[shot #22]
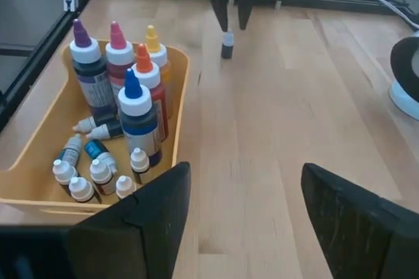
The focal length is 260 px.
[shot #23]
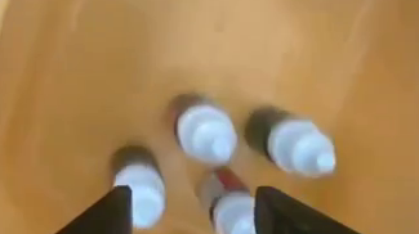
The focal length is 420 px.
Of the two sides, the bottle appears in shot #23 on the right.
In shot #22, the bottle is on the left.
